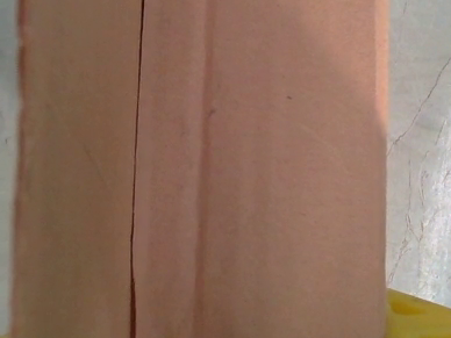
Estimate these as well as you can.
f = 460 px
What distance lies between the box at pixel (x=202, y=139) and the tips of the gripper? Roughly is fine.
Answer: Looks like 5 cm.
